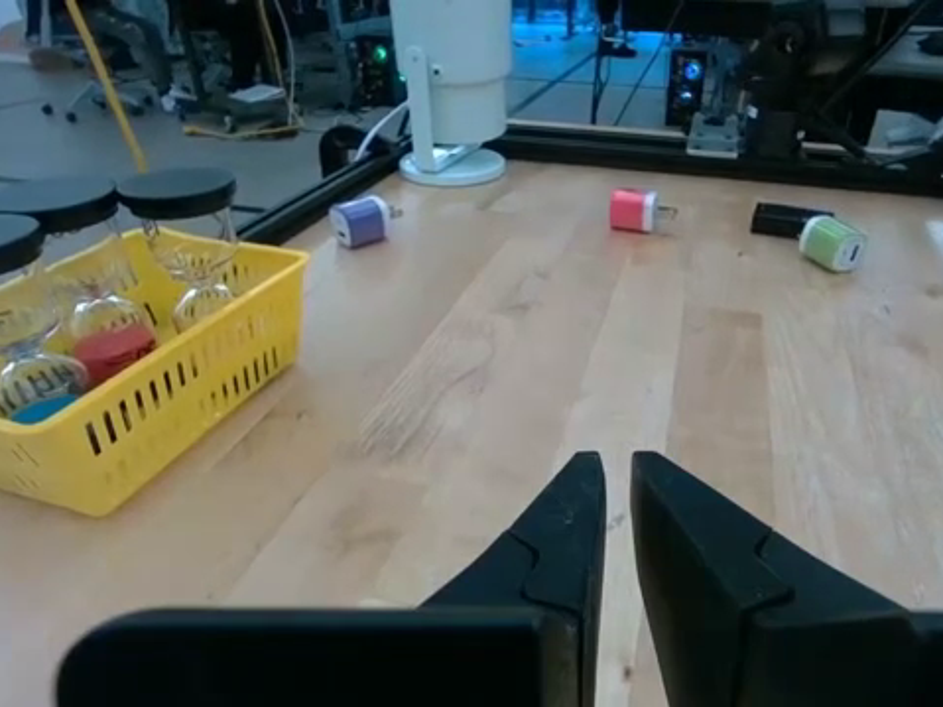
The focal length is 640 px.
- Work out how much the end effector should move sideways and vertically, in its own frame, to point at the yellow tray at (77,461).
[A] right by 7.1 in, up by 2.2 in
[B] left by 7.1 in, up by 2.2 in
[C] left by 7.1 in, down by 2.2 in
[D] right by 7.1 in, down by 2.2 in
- [C]
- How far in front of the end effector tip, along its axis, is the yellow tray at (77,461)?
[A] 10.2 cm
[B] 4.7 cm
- [A]
